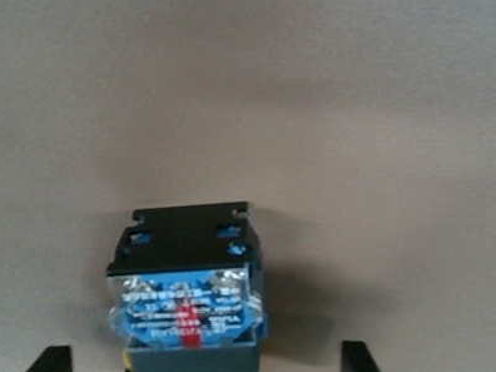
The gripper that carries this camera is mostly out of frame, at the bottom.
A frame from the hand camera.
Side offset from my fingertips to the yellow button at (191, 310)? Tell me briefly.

Roughly 0.1 centimeters to the left.

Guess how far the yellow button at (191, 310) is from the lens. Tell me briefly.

Somewhere near 11.5 centimeters.

